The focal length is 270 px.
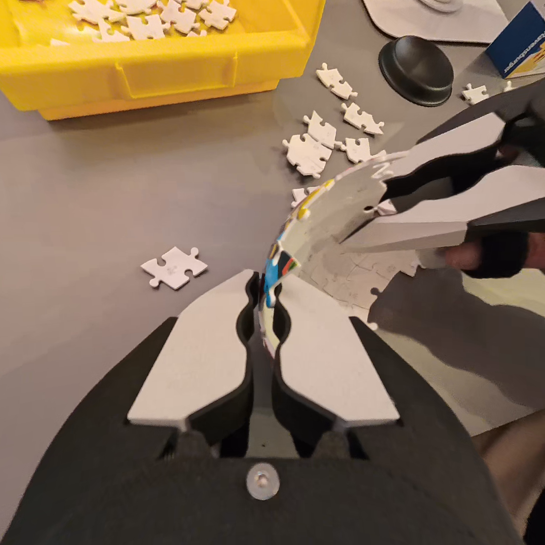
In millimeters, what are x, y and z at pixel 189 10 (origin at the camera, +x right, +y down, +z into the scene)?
(-75, -232, 260)

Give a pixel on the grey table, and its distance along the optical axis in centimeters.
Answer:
[81,214], 18.3 centimeters

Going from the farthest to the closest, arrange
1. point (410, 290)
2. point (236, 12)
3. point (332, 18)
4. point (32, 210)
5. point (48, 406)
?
point (332, 18) > point (236, 12) > point (410, 290) > point (32, 210) > point (48, 406)

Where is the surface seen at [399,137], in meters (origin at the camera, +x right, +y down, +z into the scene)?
(0.125, -0.132, 0.285)

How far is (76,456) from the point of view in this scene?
5.2 centimetres

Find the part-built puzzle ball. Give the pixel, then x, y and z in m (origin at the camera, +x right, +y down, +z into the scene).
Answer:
(333,214), at (0.034, -0.031, 0.155)

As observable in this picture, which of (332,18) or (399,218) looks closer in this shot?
(399,218)

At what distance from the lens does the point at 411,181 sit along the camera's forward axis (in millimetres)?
170

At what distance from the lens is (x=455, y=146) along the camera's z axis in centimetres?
16.3

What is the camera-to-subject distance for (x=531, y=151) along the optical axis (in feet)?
0.516

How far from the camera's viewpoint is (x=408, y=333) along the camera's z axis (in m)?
0.214

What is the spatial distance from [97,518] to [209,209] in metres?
0.190

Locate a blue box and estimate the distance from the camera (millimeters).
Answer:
(536, 39), 331 millimeters

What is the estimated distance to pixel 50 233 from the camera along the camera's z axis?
0.174 m

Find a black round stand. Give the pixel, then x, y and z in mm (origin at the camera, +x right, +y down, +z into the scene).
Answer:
(415,70), at (148, -207, 304)

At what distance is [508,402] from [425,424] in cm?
22.9

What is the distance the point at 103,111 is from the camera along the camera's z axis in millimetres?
206

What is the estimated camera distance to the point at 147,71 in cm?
18.0

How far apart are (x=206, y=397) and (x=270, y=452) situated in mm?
128

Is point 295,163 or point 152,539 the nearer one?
point 152,539

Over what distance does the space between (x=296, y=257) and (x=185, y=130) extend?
0.496 feet
